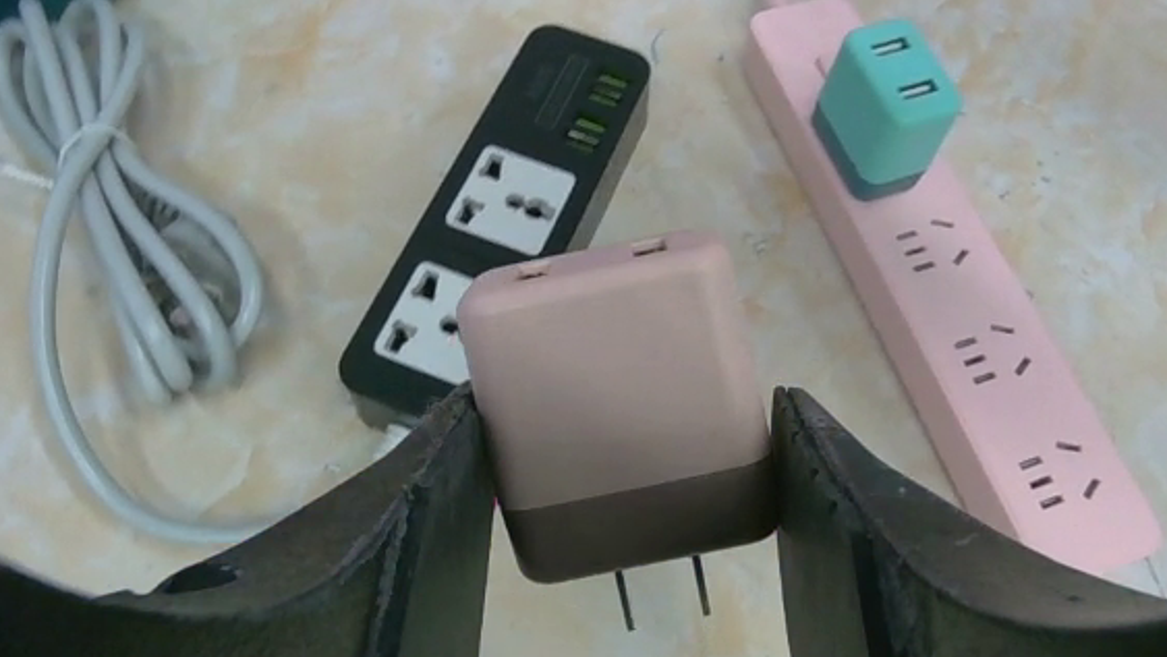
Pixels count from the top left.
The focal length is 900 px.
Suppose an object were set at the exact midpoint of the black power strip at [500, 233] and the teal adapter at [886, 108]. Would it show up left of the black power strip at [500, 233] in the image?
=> No.
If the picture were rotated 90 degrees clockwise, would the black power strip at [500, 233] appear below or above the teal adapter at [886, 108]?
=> Above.
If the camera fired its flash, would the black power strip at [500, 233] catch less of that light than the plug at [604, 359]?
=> Yes.
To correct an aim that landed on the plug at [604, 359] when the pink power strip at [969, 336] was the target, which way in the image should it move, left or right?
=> Right.
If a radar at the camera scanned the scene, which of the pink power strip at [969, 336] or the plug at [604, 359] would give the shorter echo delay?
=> The plug.
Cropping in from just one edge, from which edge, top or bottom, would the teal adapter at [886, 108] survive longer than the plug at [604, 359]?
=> Bottom.
